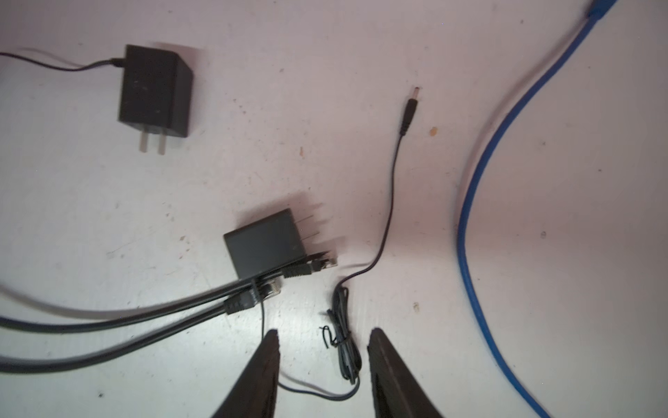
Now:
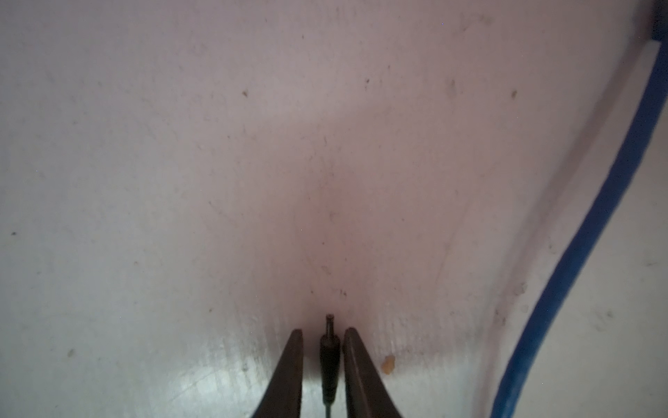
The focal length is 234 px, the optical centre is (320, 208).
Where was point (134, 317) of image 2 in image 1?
[321, 62]
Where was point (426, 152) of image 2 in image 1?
[475, 34]
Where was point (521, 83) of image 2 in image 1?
[525, 18]
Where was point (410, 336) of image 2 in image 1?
[447, 121]
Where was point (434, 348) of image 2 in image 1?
[457, 131]
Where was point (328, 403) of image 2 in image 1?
[402, 135]
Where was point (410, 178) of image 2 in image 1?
[465, 44]
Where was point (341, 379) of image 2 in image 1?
[409, 131]
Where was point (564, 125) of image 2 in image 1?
[540, 44]
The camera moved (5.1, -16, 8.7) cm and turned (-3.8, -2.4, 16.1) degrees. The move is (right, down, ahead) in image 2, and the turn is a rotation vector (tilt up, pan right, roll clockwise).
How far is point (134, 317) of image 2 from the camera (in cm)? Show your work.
Match in image 1: (321, 62)
Lens distortion: small, but non-square pixels can throw off triangulation
Depth ~ 9.4 cm
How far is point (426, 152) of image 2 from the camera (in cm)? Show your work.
Match in image 1: (475, 34)
Lens distortion: small, but non-square pixels can throw off triangulation
Depth ~ 9.4 cm
